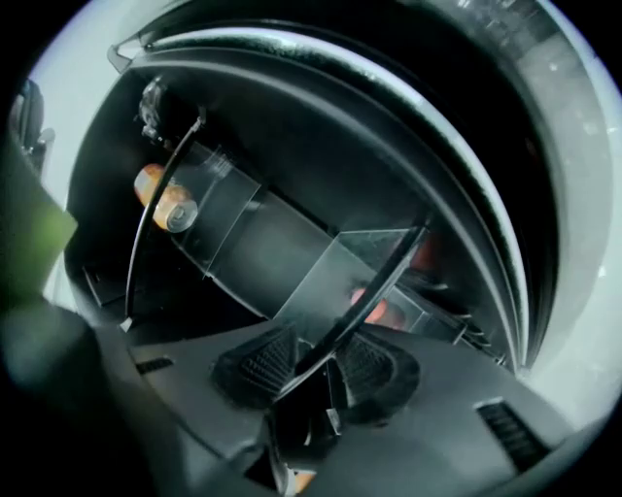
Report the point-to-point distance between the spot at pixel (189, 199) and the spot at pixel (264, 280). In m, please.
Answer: 0.242 meters
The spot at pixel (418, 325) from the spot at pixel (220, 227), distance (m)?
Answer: 0.617 meters
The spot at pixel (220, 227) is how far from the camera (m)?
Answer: 0.302 meters
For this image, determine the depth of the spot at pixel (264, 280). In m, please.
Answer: 0.344 meters
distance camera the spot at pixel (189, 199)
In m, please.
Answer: 0.156 meters
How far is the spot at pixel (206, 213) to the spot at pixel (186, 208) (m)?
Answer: 0.163 meters
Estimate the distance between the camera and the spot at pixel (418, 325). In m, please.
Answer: 0.368 meters
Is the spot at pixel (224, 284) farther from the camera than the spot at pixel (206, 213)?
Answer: Yep
